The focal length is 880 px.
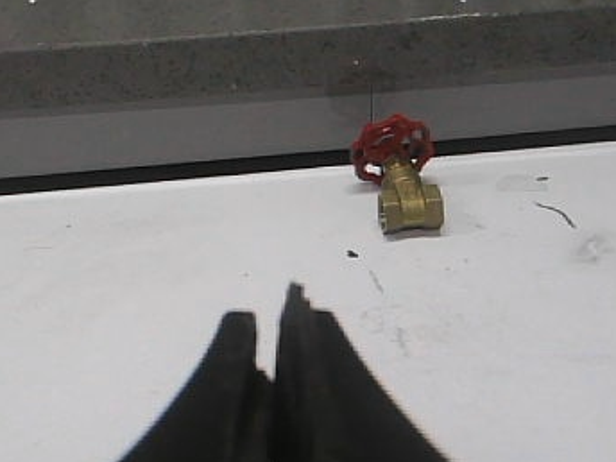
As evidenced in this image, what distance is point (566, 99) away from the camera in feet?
1.918

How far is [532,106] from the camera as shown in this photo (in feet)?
1.919

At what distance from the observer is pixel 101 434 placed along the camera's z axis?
0.372 m

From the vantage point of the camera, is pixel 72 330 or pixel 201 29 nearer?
pixel 72 330

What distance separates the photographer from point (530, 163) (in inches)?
22.68

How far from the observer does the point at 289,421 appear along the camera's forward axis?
10.7 centimetres

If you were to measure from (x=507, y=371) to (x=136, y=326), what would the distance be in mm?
177

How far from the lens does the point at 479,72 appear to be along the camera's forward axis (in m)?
0.565

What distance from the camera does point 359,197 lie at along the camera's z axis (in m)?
0.544

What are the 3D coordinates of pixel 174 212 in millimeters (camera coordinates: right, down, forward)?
(-82, -12, 535)

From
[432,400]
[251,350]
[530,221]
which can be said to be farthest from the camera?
[530,221]

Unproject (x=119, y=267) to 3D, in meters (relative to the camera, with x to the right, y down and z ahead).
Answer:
(-0.104, 0.020, 0.483)

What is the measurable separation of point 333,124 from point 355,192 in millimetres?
53

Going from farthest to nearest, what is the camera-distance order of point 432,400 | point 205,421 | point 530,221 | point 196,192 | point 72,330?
point 196,192 > point 530,221 > point 72,330 > point 432,400 > point 205,421

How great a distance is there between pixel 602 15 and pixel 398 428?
1.693ft

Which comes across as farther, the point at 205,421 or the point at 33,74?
the point at 33,74

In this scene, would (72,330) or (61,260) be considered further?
(61,260)

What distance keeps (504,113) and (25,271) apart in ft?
1.048

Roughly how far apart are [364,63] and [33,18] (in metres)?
0.225

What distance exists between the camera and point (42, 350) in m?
0.422

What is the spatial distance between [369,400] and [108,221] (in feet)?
1.477

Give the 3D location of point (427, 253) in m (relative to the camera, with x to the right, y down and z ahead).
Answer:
(0.065, 0.012, 0.485)

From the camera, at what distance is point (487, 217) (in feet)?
1.700
